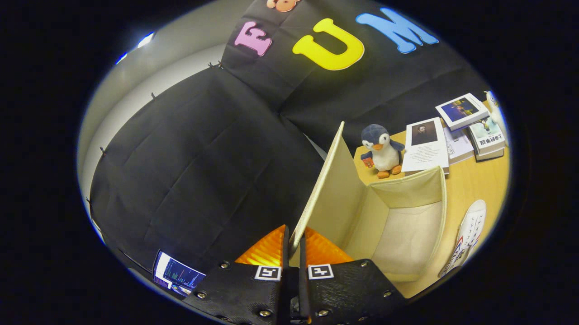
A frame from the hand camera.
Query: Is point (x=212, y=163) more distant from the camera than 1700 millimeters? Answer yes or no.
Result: no
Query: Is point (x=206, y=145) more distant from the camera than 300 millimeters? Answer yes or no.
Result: yes
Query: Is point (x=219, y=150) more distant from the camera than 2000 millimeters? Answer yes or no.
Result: no
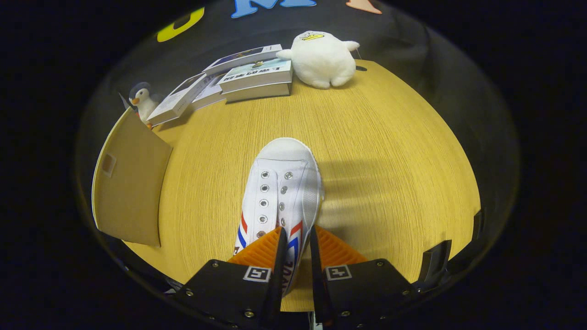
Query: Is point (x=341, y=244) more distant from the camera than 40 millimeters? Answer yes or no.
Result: yes
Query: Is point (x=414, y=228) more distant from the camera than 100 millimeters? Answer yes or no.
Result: yes
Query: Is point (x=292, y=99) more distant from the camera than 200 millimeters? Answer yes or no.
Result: yes
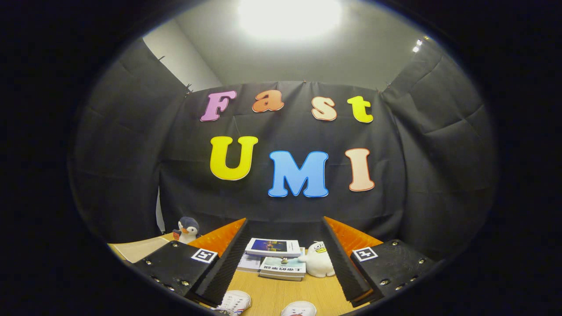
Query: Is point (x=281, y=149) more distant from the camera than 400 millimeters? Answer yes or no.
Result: yes
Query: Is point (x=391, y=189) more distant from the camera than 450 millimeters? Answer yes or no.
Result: yes
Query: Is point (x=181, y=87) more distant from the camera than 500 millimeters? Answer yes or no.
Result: yes
